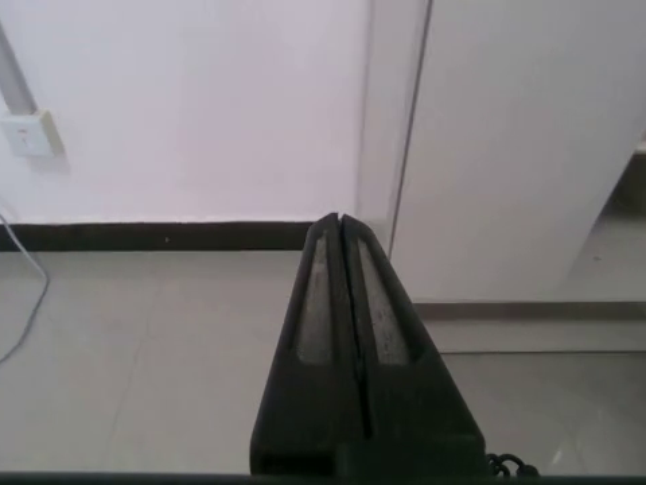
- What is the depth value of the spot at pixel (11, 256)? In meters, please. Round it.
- Around 0.92 meters
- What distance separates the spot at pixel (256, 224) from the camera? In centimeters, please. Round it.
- Around 92 centimeters
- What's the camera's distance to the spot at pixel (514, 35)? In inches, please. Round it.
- Around 17 inches
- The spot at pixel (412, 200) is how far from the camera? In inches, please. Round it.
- Around 22 inches
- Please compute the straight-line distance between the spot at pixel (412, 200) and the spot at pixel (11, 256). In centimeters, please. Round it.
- Around 87 centimeters
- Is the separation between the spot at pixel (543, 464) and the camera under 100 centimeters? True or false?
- True
